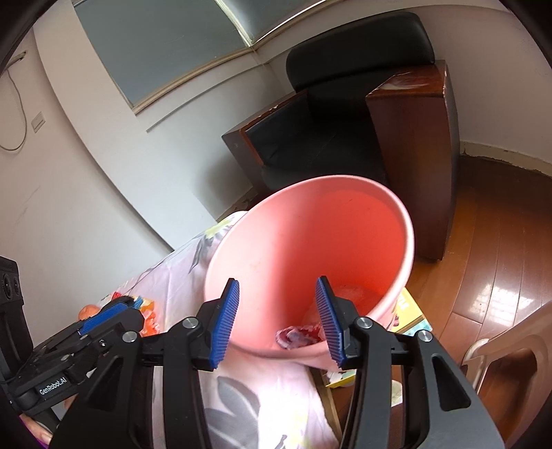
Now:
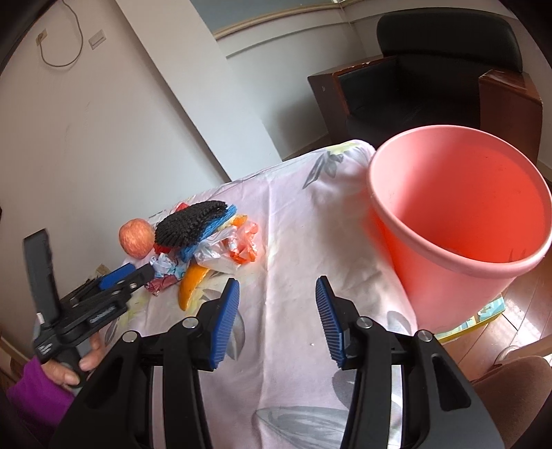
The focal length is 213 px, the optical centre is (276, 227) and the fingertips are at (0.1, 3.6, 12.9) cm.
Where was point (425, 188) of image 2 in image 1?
[301, 245]
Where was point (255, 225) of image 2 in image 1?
[155, 310]
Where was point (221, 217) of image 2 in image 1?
[131, 308]
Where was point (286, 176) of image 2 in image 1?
[179, 262]
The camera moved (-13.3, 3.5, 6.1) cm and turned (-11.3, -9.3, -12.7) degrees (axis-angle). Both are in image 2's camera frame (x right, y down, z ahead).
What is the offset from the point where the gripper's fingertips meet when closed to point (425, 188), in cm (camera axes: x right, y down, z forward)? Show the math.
In image 1: (301, 245)
Lens distortion: too large to triangulate
Depth by eye ≈ 25.5 cm
Right of the camera ≈ 22.1 cm
Down from the camera ≈ -5.9 cm
From the fingertips = (right, down, depth) - fingertips = (22.1, -5.9, 25.5) - (0.1, 3.6, 12.9) = (22.0, -9.5, 12.6) cm
Between the fingers? no
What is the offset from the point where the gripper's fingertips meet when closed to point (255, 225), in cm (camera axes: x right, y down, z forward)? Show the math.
In image 1: (155, 310)
Lens distortion: too large to triangulate
Depth by eye ≈ 24.0 cm
Right of the camera ≈ -2.5 cm
Down from the camera ≈ -0.3 cm
From the fingertips = (right, down, depth) - fingertips = (-2.5, -0.3, 24.0) - (0.1, 3.6, 12.9) = (-2.6, -3.9, 11.1) cm
Between the fingers? no
